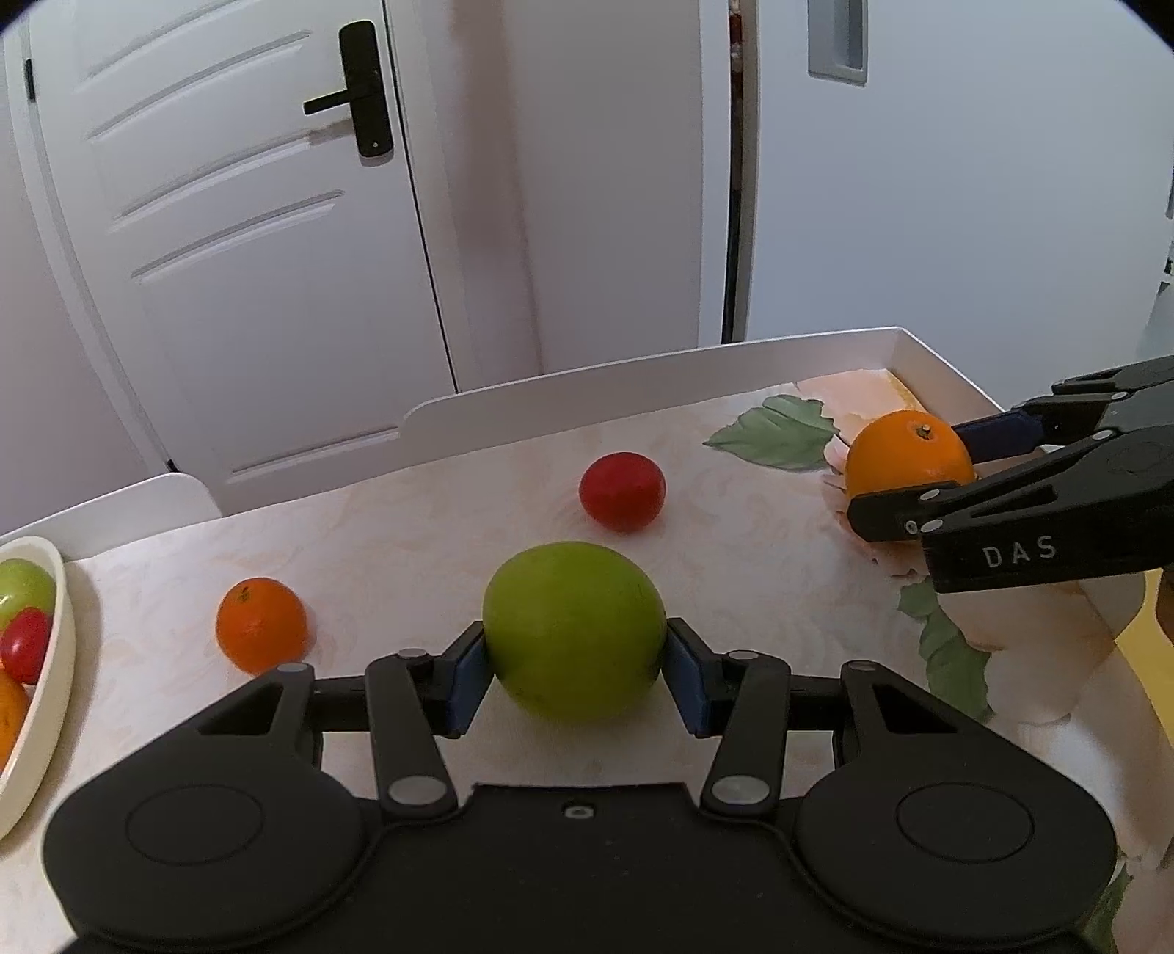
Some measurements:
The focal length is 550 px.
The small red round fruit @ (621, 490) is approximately three centimetres in width.
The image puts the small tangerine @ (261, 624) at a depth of seventeen centimetres.
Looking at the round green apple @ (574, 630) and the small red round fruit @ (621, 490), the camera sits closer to the round green apple.
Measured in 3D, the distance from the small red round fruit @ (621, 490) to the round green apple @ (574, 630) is nine centimetres.
